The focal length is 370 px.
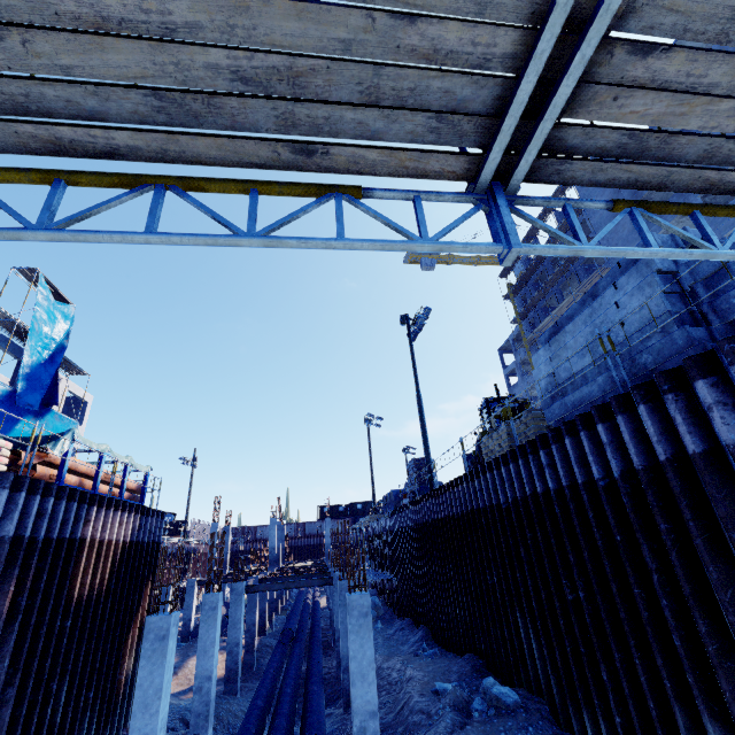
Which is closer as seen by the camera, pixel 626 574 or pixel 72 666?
pixel 626 574

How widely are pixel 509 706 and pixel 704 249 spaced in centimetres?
1061

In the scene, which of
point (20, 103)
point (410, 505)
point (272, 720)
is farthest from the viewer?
point (410, 505)

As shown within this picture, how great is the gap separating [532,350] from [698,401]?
157 feet

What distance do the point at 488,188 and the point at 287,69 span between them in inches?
52.6

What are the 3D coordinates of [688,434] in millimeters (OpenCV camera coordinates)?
(4531, 948, 5188)

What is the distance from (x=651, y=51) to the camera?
1.78 m

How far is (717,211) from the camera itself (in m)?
2.59

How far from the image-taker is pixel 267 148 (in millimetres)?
2031

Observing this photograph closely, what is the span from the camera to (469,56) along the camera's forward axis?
1.72 meters

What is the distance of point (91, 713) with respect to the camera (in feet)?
35.1

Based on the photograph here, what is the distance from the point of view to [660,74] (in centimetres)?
188

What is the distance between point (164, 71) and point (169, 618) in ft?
37.4

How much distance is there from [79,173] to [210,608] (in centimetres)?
1563

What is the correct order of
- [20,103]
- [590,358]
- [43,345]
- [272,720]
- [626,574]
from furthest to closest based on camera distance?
1. [43,345]
2. [272,720]
3. [590,358]
4. [626,574]
5. [20,103]

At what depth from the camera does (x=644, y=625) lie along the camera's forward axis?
19.5 ft

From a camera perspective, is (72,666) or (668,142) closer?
(668,142)

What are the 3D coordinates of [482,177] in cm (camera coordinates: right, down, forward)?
(71, -116, 225)

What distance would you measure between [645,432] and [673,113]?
548 cm

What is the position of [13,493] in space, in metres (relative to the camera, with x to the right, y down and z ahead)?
(-7.81, 2.77, 8.10)

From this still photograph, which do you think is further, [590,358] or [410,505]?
[410,505]

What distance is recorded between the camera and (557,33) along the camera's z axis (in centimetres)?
162

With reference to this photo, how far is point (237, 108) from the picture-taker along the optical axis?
1849mm
